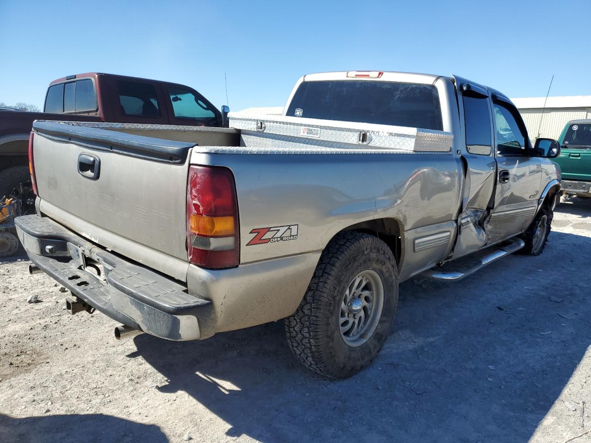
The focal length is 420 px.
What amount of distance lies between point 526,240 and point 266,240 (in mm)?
4814

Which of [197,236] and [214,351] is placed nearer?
[197,236]

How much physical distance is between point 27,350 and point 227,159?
2.27m

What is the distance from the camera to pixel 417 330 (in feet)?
11.6

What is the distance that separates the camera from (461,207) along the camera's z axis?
353 centimetres

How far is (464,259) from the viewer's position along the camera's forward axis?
4441mm

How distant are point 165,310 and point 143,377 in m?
1.09

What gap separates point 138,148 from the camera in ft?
7.07

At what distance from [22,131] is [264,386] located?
14.3 feet

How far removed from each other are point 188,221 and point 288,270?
584 millimetres

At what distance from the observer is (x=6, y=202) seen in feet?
16.1

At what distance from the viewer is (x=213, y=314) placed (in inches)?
78.4

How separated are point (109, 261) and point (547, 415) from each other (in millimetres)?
2756

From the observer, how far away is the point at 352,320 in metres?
2.83

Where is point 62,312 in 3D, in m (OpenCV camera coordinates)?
(-1.99, 0.78, 3.59)

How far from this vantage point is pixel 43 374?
8.95 ft

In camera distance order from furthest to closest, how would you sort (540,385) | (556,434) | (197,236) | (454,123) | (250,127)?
(250,127)
(454,123)
(540,385)
(556,434)
(197,236)

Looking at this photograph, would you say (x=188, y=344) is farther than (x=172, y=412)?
Yes

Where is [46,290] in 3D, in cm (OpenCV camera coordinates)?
(-238, 66, 401)

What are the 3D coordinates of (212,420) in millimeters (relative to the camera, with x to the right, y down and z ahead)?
(-470, 1124, 2365)

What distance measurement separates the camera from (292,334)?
253 centimetres

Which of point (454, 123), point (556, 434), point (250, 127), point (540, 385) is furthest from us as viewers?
point (250, 127)

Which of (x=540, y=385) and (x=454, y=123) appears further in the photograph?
(x=454, y=123)
